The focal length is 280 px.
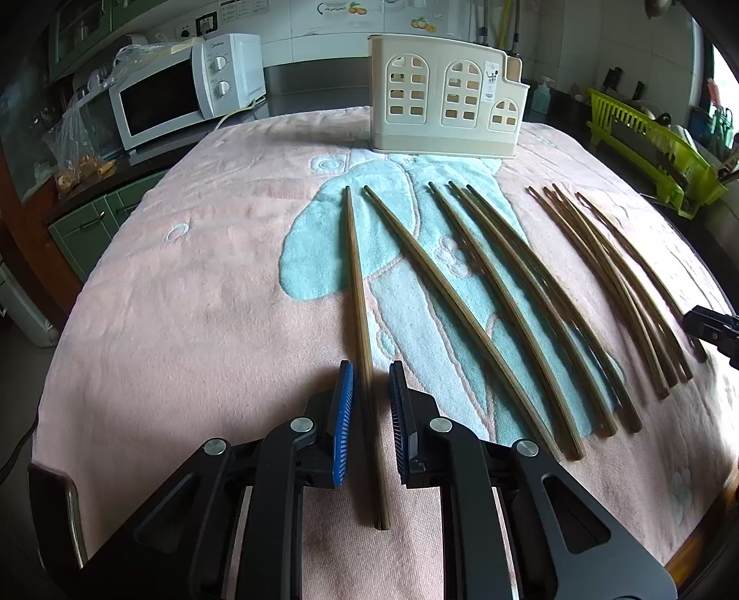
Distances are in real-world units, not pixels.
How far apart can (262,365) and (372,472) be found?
2.83 inches

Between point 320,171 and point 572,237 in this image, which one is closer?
point 572,237

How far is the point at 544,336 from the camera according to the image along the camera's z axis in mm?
141

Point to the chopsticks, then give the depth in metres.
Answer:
(504, 291), 0.157 metres

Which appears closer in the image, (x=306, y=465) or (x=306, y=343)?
(x=306, y=465)

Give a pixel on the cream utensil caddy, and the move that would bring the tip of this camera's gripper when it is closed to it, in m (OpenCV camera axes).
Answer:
[444, 109], offset (0.079, -0.243, 0.126)

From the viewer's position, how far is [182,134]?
53.4cm

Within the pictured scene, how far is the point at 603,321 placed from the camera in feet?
0.479

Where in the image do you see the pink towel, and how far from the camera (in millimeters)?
(194, 323), 143 millimeters

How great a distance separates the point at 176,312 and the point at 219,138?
40.9 cm

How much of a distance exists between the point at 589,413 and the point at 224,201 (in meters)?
0.319

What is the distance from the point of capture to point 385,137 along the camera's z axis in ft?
0.934

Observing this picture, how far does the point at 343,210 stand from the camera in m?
0.214

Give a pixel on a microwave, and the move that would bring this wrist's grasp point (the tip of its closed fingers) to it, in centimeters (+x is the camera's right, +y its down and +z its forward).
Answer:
(185, 93), offset (-49.7, -58.1, 35.1)

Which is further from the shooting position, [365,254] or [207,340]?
[365,254]

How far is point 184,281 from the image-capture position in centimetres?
16.5

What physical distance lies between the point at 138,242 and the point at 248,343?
186 millimetres

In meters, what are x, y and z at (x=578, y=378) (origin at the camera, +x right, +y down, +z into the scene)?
(0.114, 0.044, 0.122)

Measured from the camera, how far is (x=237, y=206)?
223 mm

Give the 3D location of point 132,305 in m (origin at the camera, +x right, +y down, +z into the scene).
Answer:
(-0.172, 0.005, 0.151)

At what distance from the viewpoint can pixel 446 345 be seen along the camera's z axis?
0.140 metres
